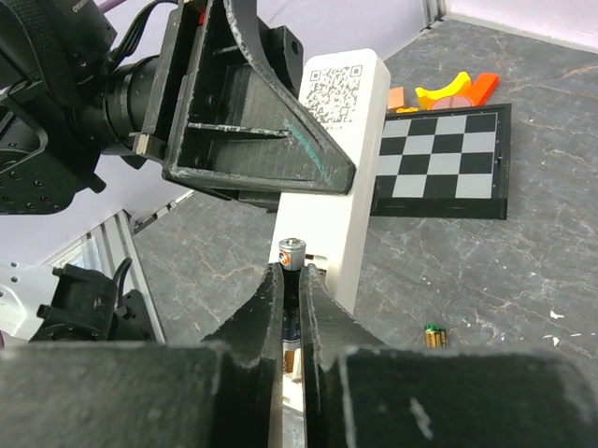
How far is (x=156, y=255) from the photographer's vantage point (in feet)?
2.06

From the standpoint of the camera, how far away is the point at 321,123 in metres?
0.17

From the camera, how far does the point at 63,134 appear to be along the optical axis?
250mm

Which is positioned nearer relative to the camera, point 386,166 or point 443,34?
point 386,166

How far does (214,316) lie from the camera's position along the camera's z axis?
50.9 cm

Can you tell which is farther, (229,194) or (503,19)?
(503,19)

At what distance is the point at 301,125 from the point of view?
167 mm

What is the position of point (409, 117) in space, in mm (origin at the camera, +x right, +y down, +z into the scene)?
(152, -147, 555)

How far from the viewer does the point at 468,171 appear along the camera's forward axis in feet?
1.51

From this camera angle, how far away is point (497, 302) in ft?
1.30

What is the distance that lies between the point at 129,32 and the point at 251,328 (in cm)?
20.1

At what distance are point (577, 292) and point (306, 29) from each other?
1.924 feet

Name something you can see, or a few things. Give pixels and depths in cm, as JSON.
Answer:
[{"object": "checkerboard", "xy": [437, 163], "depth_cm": 48.6}, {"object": "battery", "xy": [291, 253], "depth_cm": 13.7}]

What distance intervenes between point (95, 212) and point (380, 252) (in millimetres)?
520

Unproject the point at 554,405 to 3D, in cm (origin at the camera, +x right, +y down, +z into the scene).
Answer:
(2.0, 1.4, 3.1)

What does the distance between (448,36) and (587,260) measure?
19.30 inches

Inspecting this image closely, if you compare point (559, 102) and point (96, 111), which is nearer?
point (96, 111)

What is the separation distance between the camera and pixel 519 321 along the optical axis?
1.237ft
